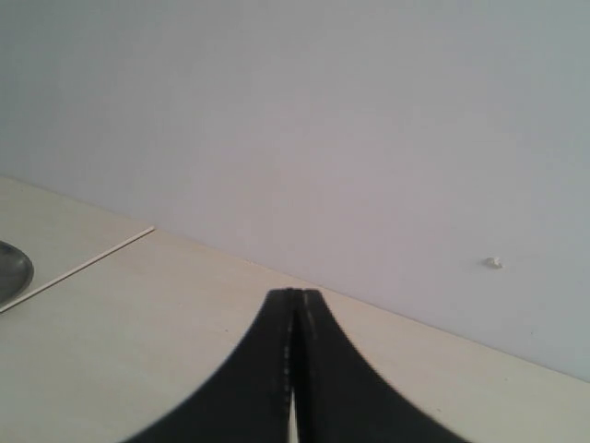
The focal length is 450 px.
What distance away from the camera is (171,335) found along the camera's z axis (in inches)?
19.08

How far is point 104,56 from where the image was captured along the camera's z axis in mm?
642

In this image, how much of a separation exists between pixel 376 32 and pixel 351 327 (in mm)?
369

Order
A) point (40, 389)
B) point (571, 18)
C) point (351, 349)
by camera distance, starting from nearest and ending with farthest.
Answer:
1. point (351, 349)
2. point (40, 389)
3. point (571, 18)

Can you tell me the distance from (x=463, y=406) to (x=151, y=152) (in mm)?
523

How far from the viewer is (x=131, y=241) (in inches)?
26.07

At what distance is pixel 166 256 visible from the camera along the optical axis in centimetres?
64.9

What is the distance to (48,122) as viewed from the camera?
70.3cm

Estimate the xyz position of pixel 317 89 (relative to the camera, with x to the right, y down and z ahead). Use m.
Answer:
(0.031, -0.143, 0.581)

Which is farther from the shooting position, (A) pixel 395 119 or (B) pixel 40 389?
(A) pixel 395 119

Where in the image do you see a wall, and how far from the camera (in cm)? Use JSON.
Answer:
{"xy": [369, 138], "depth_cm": 58.6}

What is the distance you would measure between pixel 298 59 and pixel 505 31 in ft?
0.783

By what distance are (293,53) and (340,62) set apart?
0.200ft

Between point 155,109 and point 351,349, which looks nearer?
point 351,349

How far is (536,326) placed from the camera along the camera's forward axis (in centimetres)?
61.3

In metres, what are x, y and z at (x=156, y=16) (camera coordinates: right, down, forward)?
(-0.181, -0.243, 0.603)

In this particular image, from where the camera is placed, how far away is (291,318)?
98 millimetres

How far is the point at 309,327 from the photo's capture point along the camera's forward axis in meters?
0.094
